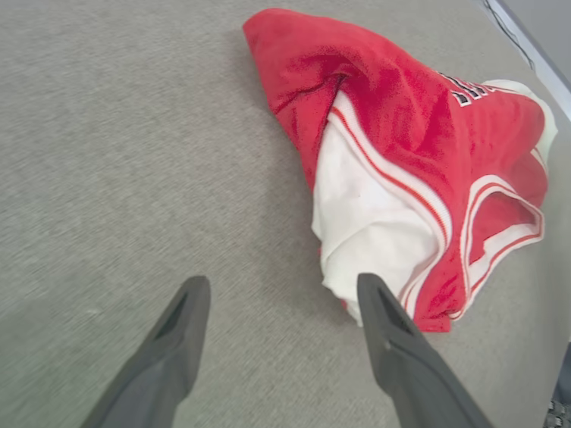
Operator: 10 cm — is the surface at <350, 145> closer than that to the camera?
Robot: Nope.
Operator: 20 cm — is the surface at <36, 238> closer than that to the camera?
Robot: Yep.
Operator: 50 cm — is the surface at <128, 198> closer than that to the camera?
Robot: Yep.
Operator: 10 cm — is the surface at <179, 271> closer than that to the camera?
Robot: Nope.
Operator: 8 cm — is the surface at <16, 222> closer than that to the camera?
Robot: Nope.
